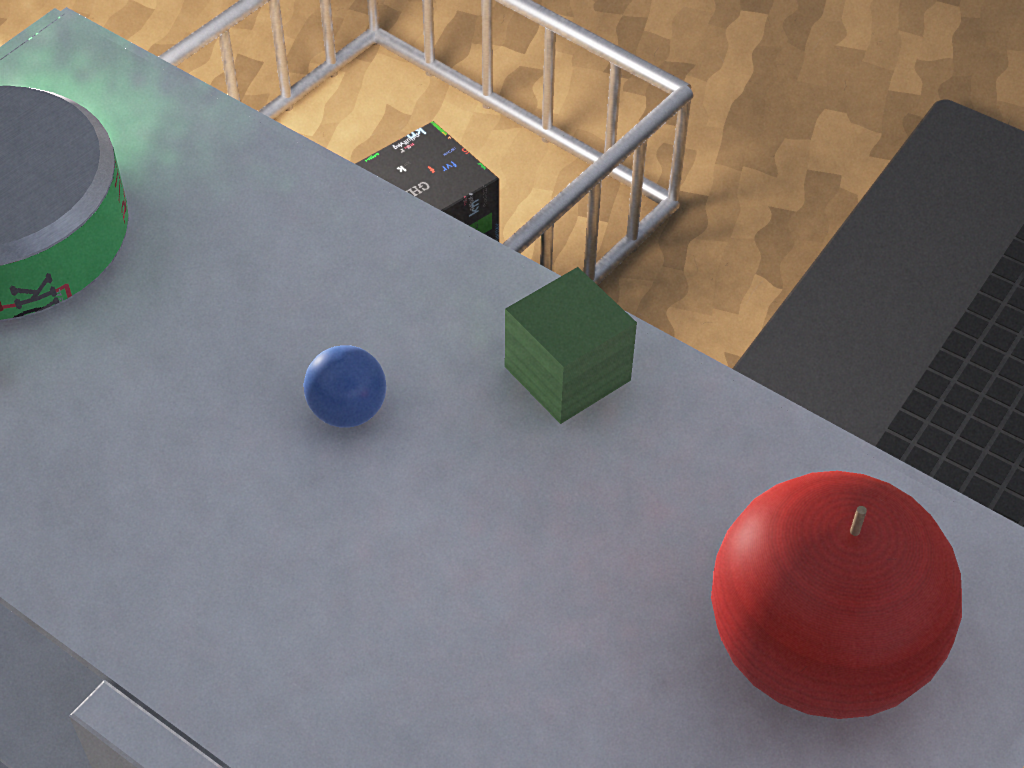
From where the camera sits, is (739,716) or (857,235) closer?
(739,716)

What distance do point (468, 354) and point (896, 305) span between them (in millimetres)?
568

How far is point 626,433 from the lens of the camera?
20.51 inches

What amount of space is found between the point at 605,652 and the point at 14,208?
23.8 cm

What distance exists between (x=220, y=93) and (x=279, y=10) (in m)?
0.505

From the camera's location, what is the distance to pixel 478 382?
0.533 metres

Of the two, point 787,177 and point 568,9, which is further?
point 568,9

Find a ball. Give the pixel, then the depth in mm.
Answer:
[345,386], 503 mm

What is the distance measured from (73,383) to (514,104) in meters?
0.670

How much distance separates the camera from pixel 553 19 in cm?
106.3

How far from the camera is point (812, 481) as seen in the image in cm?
44.2

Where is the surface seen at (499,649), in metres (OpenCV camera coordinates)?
(-0.004, 0.076, 0.473)

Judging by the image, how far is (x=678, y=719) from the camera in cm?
46.0

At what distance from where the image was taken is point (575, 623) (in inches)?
18.84

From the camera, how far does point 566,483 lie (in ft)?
1.670

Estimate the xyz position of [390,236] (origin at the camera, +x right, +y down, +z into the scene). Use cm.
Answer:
(-4.2, -5.1, 57.3)

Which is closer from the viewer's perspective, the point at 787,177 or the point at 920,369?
the point at 920,369

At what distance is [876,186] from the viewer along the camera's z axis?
3.641 ft
